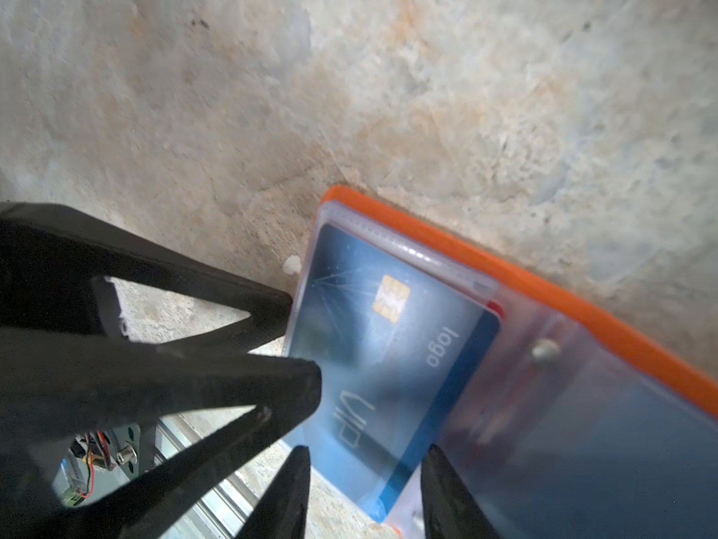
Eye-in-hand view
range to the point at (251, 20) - 0.101 m.
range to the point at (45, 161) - 0.198 m.
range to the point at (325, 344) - 0.098 m.
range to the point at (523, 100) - 0.070 m.
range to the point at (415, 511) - 0.094 m.
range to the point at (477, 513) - 0.063 m.
